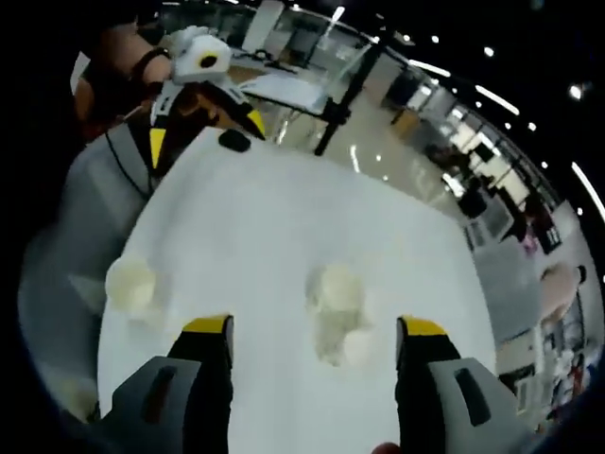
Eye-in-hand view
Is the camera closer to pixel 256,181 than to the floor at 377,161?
yes
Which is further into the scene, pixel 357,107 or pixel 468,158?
pixel 357,107
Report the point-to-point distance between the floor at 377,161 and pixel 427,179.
approx. 1.46 meters
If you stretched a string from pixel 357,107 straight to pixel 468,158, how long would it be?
approx. 3.15 meters
